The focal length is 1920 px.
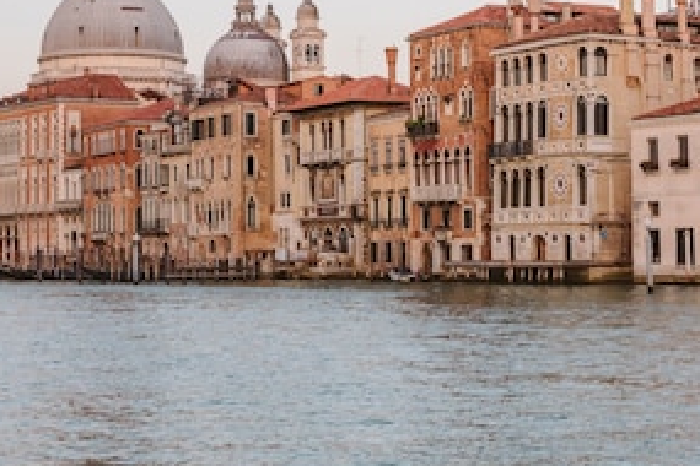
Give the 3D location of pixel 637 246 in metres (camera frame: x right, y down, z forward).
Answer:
(9.86, 0.47, 65.60)

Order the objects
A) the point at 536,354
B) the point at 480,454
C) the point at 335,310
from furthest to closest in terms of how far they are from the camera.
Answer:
1. the point at 335,310
2. the point at 536,354
3. the point at 480,454

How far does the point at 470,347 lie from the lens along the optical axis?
33959 millimetres

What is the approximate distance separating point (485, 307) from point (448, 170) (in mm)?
26884

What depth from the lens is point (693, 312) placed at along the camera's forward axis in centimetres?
4408

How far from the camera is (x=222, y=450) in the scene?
19844 mm

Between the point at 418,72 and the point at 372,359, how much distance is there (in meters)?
47.0

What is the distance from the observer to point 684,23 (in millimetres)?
69765

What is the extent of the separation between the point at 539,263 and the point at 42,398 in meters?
43.2

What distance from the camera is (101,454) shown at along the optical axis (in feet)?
64.4

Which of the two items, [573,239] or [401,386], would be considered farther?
[573,239]

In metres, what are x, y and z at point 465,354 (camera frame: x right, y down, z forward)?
(1.93, 2.03, 32.12)

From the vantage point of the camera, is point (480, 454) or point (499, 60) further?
point (499, 60)

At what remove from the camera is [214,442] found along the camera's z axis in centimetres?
2052

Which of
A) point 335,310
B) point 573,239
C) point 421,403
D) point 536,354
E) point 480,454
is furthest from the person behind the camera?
point 573,239

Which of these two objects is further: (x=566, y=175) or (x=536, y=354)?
(x=566, y=175)

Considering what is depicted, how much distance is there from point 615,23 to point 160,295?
777 inches

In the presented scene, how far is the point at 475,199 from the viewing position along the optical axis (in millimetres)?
74161

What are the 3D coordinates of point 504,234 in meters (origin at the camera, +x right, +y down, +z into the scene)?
(5.81, 0.05, 71.87)

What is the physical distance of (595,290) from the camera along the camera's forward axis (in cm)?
6047

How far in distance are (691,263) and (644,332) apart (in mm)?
26941

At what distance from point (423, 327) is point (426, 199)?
36.5 m

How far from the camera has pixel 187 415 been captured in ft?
77.0
